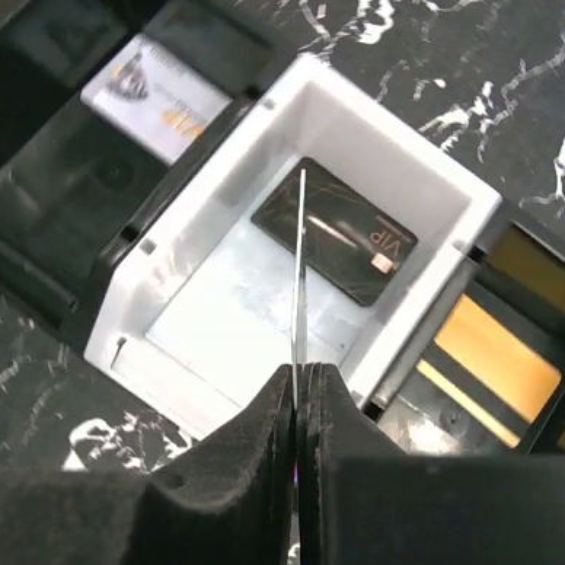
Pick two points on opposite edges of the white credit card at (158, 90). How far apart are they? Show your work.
True span ≈ 5.5 cm
Edges: (127, 132), (181, 62)
Apparent span = sqrt((181 - 127)^2 + (132 - 62)^2) = 88 px
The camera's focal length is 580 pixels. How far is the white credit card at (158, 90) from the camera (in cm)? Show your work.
Depth = focal length * true span / apparent span = 580 * 5.5 / 88 = 36.2 cm
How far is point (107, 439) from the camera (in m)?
0.304
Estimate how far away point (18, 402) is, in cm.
30.0
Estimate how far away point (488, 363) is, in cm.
34.0
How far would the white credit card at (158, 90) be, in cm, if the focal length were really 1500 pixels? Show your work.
Depth = focal length * true span / apparent span = 1500 * 5.5 / 88 = 93.8 cm
